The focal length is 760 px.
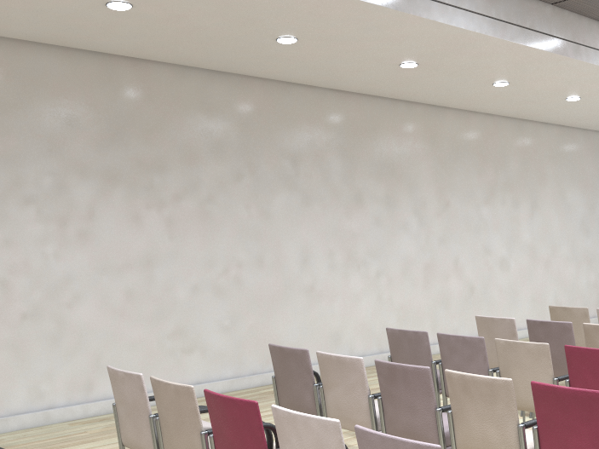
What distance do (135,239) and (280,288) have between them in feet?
6.34

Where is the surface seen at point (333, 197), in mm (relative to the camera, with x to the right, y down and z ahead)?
(426, -339, 9398)

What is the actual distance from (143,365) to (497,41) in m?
4.73

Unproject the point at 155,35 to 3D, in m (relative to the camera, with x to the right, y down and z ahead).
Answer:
(-1.29, -1.70, 6.86)

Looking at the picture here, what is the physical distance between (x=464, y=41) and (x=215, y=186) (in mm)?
3041

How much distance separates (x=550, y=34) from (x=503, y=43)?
0.72 metres

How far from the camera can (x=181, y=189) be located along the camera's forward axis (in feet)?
26.3

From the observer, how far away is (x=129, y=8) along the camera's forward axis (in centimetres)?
603

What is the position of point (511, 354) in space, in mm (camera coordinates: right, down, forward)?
(1509, 921, 5307)

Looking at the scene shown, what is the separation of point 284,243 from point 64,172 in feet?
8.90

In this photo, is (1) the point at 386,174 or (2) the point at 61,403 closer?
(2) the point at 61,403

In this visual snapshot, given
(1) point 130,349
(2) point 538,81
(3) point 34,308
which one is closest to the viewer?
(3) point 34,308

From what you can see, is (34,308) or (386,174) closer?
(34,308)

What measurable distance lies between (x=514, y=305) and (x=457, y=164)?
254 centimetres

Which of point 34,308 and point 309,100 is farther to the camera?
point 309,100

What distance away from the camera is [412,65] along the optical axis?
806 cm

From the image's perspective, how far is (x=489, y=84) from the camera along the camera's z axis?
30.3ft

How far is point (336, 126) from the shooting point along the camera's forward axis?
31.1ft

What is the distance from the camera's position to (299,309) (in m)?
9.00

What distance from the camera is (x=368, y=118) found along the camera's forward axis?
9831 mm

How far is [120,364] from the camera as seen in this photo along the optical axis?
753 cm

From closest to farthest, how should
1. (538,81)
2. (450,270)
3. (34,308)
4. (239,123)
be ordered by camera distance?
1. (34,308)
2. (239,123)
3. (538,81)
4. (450,270)

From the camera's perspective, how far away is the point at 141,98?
25.4ft
